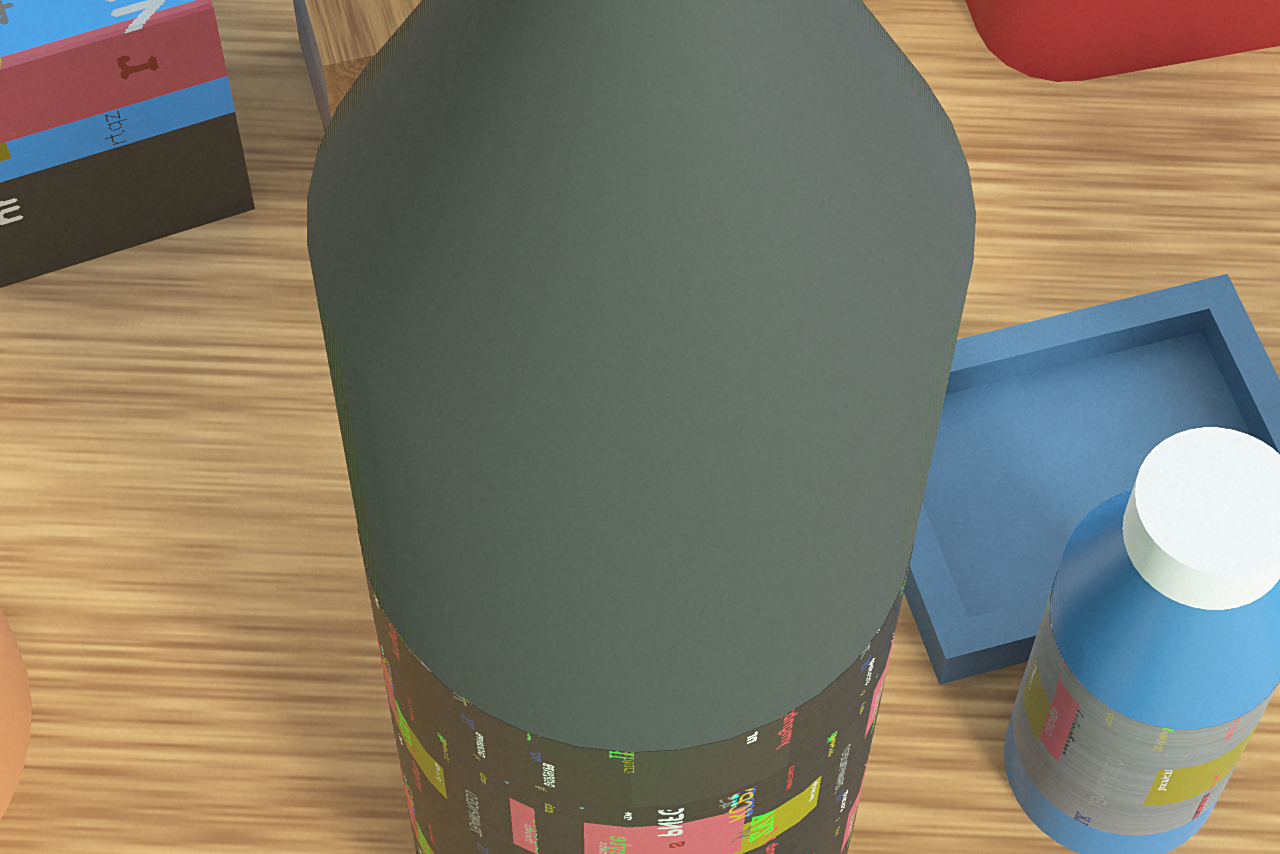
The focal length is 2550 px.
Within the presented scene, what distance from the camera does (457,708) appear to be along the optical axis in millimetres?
388

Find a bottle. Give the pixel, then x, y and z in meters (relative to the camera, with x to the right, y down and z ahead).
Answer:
(1153, 651), at (0.093, 0.041, 0.462)

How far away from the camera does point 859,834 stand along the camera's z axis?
53.7 centimetres

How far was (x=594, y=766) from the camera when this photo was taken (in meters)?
0.384

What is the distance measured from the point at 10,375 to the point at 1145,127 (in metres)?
0.283

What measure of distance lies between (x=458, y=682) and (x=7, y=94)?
23.2cm

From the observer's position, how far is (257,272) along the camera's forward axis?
24.00 inches

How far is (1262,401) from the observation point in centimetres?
57.8

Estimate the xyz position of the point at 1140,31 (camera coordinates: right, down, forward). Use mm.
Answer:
(124, -98, 629)

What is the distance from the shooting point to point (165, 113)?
0.577 meters

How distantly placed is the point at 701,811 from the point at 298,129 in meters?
0.283

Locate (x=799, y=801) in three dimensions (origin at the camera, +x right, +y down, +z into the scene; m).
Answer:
(0.026, 0.062, 0.419)

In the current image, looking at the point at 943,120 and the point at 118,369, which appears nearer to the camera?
the point at 943,120

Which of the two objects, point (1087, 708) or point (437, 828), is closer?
point (437, 828)

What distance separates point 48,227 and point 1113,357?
25.1 cm

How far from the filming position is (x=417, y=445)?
322 mm

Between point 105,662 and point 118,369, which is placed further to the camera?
point 118,369

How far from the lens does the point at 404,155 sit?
1.010 feet
